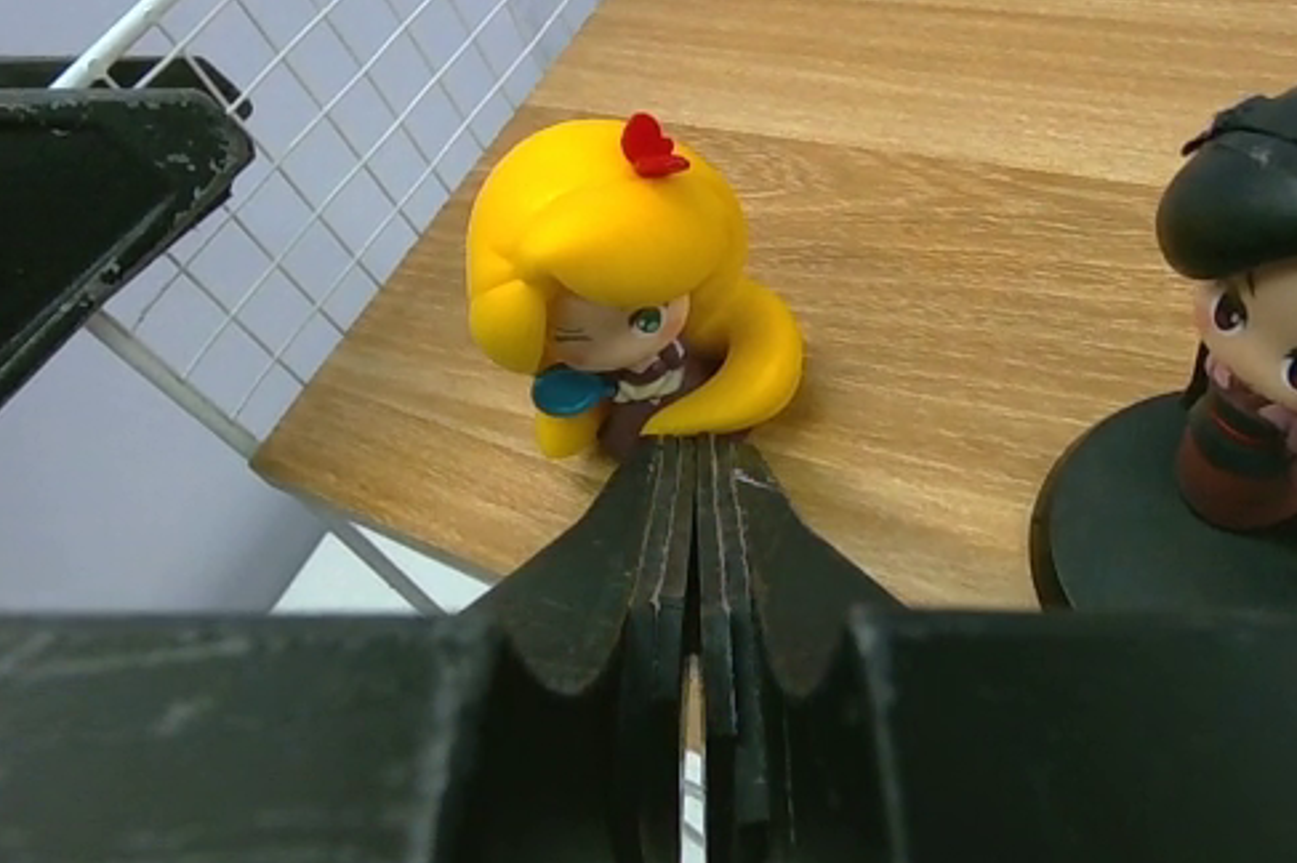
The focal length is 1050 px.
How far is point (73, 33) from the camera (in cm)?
53.1
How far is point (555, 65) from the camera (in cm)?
23.6
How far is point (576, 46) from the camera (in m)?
0.24
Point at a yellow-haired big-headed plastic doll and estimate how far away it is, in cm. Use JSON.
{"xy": [613, 291], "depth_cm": 12.2}
